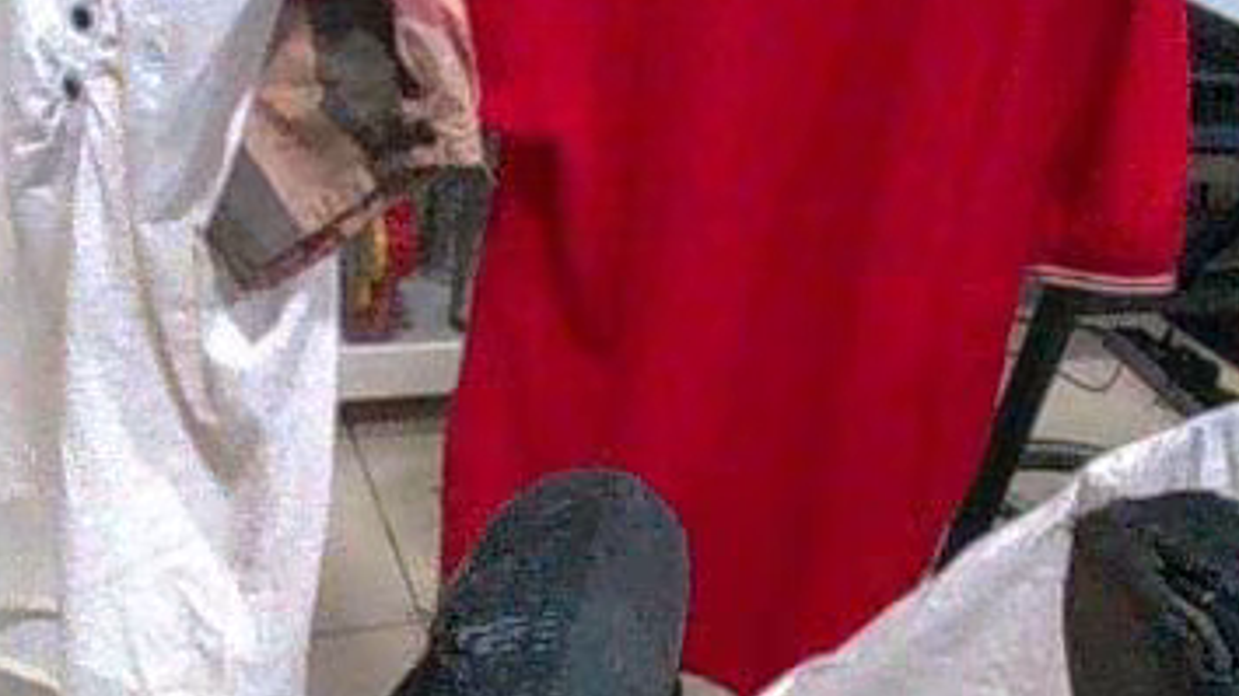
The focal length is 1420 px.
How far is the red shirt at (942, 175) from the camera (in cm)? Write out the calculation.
Actual span ≈ 38.8 cm
Edges: (499, 183), (1185, 172)
Apparent span = √((1185 − 499)² + (183 − 172)²) = 686 px
Distance = focal length × actual span ÷ apparent span = 1420 × 38.8 ÷ 686 = 80.3 cm
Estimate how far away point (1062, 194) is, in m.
0.78
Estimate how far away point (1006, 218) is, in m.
0.79
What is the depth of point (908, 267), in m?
0.80
